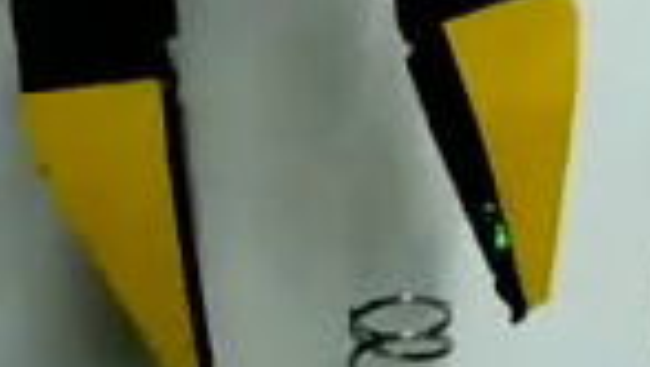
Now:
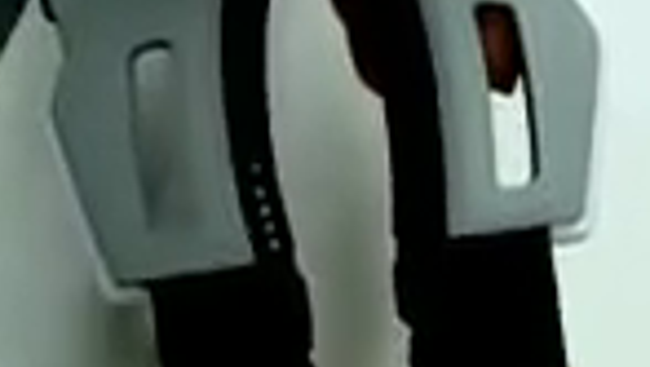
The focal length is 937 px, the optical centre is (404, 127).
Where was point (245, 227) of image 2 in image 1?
out of view
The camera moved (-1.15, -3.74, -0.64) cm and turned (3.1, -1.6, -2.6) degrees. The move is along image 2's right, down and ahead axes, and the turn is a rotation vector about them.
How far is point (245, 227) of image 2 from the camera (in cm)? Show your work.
In image 1: out of view, so can't triangulate
Depth: about 12.8 cm
